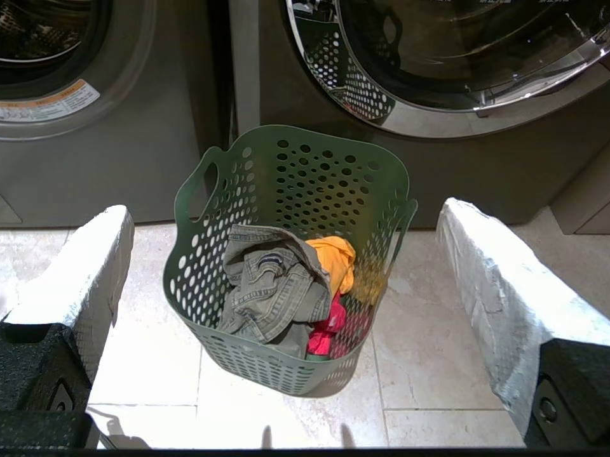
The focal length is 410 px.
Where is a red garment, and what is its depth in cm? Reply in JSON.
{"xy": [334, 322], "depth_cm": 73.0}
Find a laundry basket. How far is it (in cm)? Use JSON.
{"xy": [311, 183], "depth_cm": 78.3}
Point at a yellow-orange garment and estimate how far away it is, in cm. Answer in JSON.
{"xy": [334, 249], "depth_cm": 79.8}
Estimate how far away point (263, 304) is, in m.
0.688
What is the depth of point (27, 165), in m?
0.791
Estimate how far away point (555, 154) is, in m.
0.748
